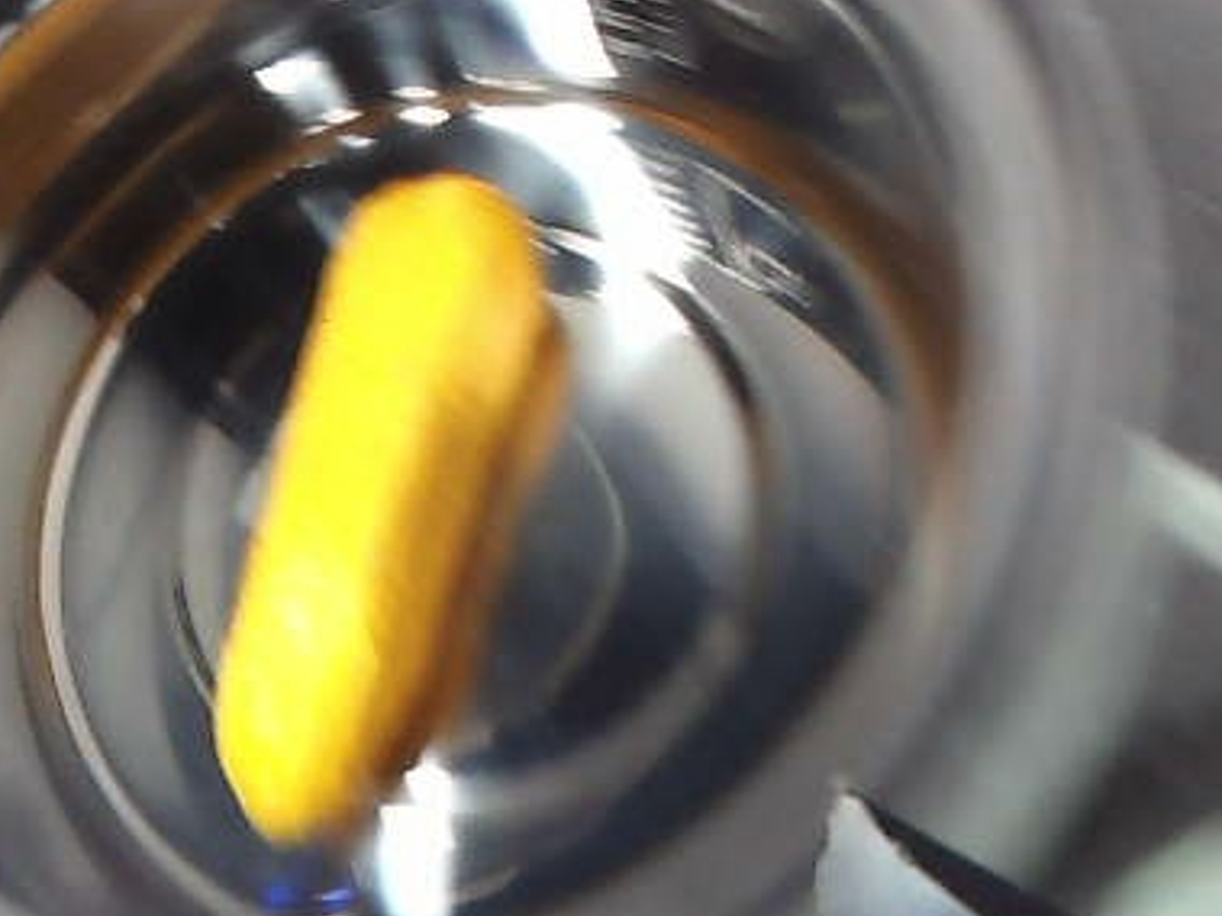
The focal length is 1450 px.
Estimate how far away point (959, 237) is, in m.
0.213
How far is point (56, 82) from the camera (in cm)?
30.3
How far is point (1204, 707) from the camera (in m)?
0.296
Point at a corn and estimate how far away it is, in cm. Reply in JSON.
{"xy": [427, 391], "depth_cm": 27.5}
